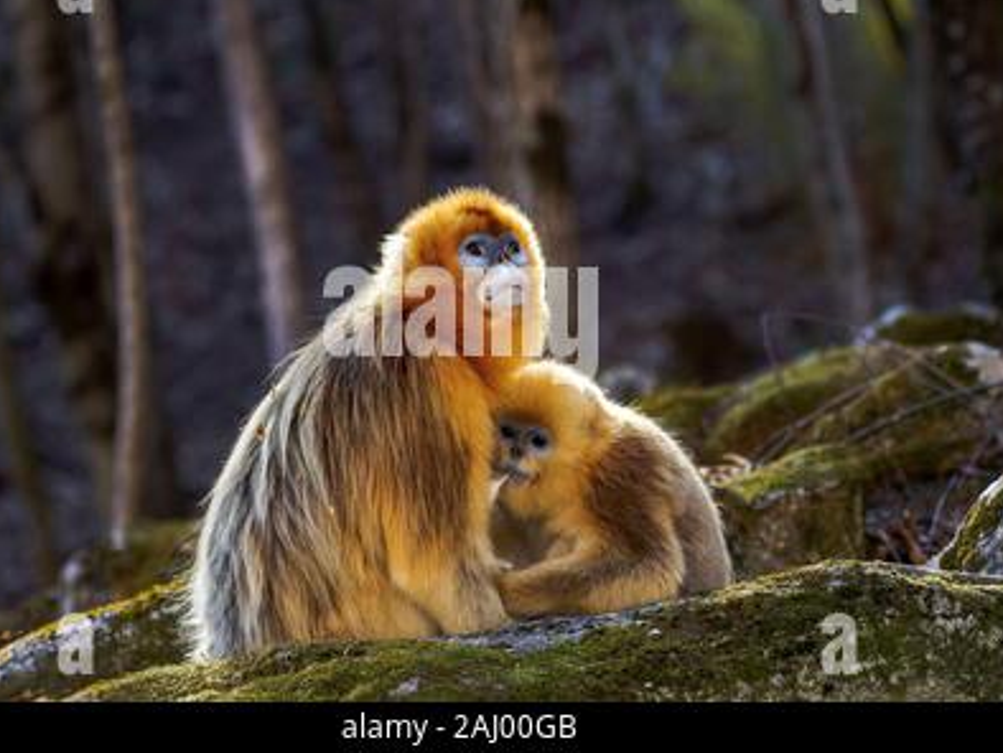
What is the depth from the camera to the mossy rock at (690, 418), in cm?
756.2
